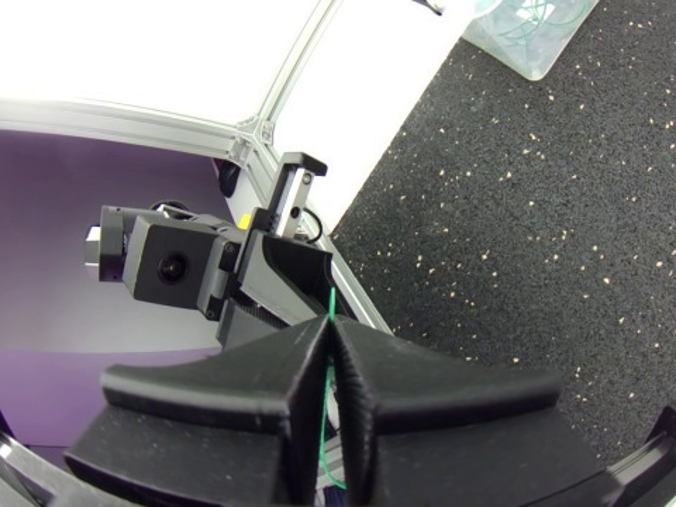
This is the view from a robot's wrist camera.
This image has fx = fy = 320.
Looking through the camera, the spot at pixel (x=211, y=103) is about 61.7cm away.
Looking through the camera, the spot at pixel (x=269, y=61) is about 60.4cm away.
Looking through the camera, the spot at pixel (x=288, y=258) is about 16.2cm away.
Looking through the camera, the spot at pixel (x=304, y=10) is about 54.2cm away.
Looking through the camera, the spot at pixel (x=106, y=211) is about 18.0cm away.
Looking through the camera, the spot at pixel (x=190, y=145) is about 63.0cm away.
